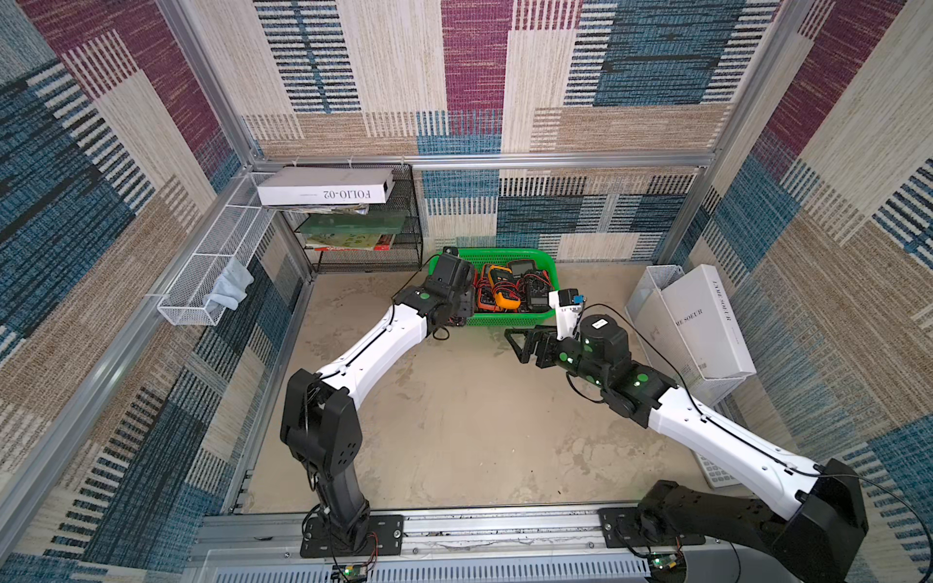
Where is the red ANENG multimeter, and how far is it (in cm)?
(518, 267), 109.2 cm
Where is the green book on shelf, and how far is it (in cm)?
(346, 230), 94.8 cm
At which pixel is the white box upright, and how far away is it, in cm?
(700, 309), 85.1 cm
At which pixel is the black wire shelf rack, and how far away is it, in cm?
(409, 249), 103.0 cm
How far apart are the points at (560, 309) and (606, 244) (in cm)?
65.1
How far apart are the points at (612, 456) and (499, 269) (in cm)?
55.1
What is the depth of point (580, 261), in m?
1.269
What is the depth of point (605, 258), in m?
1.265
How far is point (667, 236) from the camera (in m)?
1.190
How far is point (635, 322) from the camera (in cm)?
106.9
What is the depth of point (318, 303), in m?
1.141
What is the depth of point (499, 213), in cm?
112.4
